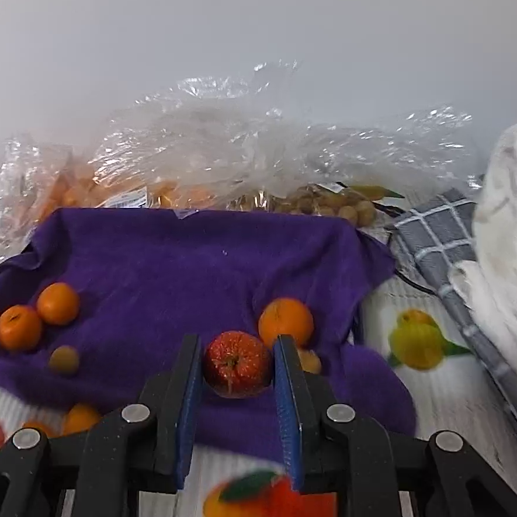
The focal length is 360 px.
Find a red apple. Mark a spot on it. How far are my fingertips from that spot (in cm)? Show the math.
Where the fingertips would meet: pixel (240, 352), depth ≈ 12.9 cm
Red apple: pixel (236, 363), depth ≈ 10.9 cm
Ahead = object depth − fingertip depth = 10.9 − 12.9 = -2.0 cm
Right of the fingertips ≈ -0.1 cm
Down from the fingertips ≈ -0.2 cm
Straight-line distance = √(ahead² + right² + down²) = √((-2.0)² + (-0.1)² + (-0.2)²) = 2.0 cm
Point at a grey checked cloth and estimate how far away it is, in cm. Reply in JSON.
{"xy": [498, 374], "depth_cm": 20.3}
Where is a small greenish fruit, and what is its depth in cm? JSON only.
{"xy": [64, 359], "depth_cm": 24.6}
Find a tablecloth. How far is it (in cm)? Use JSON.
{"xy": [435, 412], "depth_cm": 21.4}
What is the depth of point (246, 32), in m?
0.354
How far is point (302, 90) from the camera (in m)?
0.384
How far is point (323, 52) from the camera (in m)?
0.359
